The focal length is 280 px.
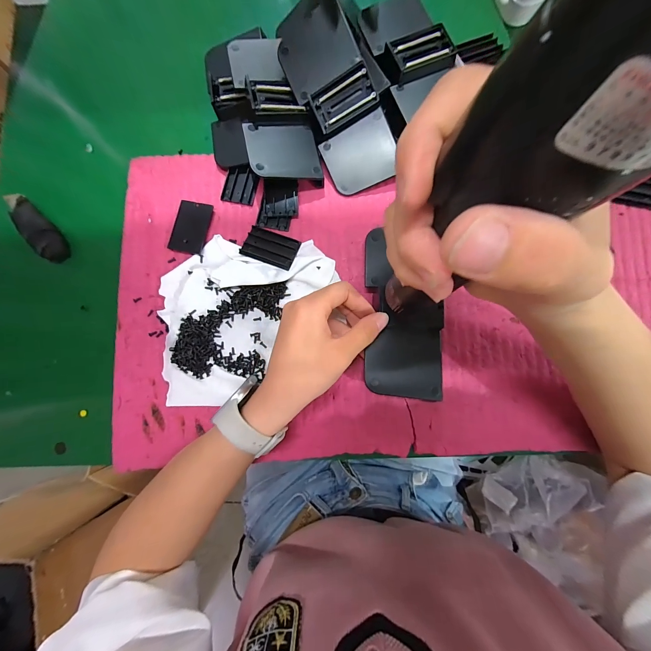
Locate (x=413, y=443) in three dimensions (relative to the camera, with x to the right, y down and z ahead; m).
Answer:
(0.084, 0.112, 0.270)

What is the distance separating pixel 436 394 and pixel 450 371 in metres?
0.034

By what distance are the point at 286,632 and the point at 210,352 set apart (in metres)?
0.221

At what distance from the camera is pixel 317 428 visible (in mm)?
274

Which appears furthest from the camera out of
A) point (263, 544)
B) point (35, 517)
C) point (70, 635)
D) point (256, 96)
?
point (35, 517)

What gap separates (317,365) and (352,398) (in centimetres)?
8.1

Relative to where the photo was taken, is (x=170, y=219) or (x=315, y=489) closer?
(x=170, y=219)

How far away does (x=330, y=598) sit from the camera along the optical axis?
0.714 ft

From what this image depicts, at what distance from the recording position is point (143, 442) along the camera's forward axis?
0.283 m

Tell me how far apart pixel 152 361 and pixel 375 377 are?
0.736ft

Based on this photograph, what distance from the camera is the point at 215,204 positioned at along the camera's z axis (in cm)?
30.6

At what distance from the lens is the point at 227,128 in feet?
1.017

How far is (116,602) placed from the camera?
0.200 meters

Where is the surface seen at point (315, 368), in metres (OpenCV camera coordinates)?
(-0.008, 0.032, 0.215)

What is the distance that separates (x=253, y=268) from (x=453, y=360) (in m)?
0.217

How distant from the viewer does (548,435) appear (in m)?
0.264

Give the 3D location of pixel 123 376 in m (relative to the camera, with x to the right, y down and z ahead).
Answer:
(-0.206, 0.052, 0.290)

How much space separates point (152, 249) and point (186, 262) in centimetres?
3.9

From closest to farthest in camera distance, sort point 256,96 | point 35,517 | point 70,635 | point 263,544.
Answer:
point 70,635
point 256,96
point 263,544
point 35,517

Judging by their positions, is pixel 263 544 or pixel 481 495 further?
pixel 481 495

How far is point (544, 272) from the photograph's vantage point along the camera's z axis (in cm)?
7.2

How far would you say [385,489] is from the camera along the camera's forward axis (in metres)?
0.400

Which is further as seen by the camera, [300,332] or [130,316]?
[130,316]
